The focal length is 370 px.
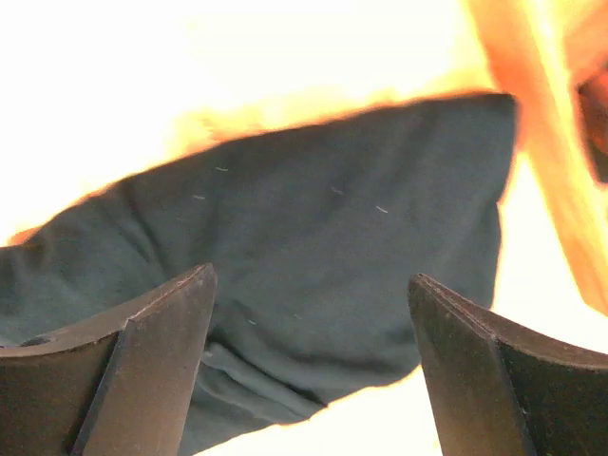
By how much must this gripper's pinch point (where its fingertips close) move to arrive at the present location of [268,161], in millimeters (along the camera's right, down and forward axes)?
(-22, -57, 53)

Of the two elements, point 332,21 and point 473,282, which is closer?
point 332,21

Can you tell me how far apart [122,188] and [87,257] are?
0.041 metres

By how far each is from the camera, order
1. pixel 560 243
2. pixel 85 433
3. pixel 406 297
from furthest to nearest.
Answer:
pixel 560 243 → pixel 406 297 → pixel 85 433

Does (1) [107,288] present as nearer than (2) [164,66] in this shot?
No

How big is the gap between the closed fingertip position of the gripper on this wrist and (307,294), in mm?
91

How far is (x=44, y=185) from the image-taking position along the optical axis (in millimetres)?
185

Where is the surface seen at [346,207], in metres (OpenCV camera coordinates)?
(0.021, -0.014, 0.219)

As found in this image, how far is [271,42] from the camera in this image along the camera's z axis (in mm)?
189

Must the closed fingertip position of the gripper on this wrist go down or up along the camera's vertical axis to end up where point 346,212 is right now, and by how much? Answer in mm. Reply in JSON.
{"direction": "up", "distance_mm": 30}

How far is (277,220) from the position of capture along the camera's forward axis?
0.213 m

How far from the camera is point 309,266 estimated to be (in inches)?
9.05

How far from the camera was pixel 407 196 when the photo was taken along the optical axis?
0.226 meters

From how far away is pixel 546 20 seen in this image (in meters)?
0.186

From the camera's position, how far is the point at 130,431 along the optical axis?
87mm

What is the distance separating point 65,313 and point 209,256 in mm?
84

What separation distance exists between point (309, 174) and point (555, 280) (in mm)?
271

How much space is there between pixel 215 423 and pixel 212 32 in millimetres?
251

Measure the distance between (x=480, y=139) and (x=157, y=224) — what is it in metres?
0.195

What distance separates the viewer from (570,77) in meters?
0.200

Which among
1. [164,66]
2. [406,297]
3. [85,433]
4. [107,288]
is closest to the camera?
[85,433]

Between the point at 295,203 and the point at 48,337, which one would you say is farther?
the point at 295,203

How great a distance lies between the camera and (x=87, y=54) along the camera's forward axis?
6.64 inches

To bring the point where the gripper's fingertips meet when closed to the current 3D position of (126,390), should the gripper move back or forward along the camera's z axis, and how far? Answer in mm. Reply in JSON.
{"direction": "back", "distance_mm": 65}

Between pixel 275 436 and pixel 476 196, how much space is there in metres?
0.251

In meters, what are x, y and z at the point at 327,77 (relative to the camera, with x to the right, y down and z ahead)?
(0.010, -0.085, 0.204)

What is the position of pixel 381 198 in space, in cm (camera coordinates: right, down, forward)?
(4.3, -2.0, 22.3)
